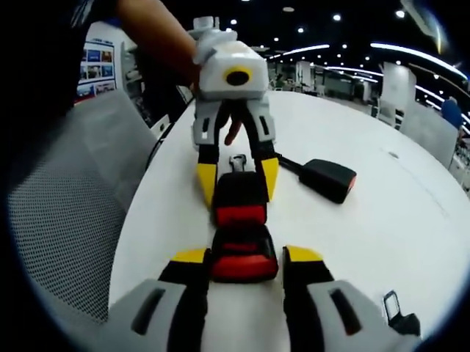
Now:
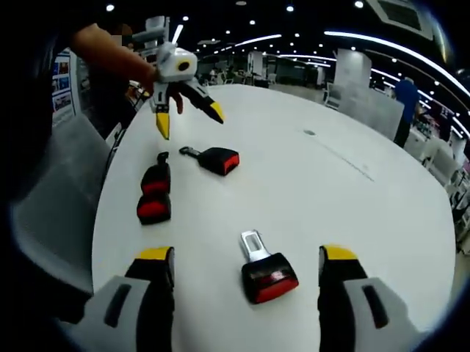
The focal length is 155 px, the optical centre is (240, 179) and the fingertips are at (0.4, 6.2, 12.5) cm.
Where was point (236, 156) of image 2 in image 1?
[354, 177]
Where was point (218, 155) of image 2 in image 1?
[336, 173]
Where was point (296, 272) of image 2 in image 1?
out of view
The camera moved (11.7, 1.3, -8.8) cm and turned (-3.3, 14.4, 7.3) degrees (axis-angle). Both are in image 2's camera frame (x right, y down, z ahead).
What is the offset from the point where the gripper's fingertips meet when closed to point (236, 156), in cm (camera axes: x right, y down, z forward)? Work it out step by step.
Same point in image 1: (354, 177)
Lens distortion: too large to triangulate
Depth by eye: about 29.0 cm
Right of the camera = (x - centre x) * depth / focal length = (236 - 240) * 29.0 / 155 = -0.7 cm
Down from the camera = (y - centre y) * depth / focal length = (156 - 179) * 29.0 / 155 = -4.3 cm
From the fingertips = (right, down, depth) - fingertips = (-0.7, -4.3, 29.0) - (0.4, 6.2, 12.5) = (-1.1, -10.5, 16.5) cm
Between the fingers? no
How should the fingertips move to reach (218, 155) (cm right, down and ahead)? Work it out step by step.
Same point in image 1: (336, 173)
Lens distortion: too large to triangulate
Depth by eye: about 28.5 cm
Right of the camera: about -4.1 cm
Down from the camera: about -4.6 cm
From the fingertips = (right, down, depth) - fingertips = (-4.1, -4.6, 28.5) - (0.4, 6.2, 12.5) = (-4.5, -10.8, 16.0) cm
Between the fingers? no
